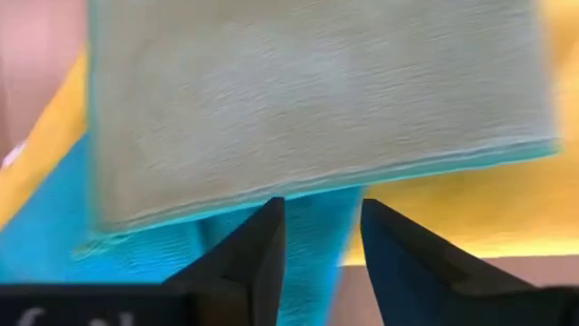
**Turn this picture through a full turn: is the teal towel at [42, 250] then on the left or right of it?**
left

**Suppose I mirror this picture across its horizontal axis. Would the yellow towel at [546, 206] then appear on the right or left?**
right

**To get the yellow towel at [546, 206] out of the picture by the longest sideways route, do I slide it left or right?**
left

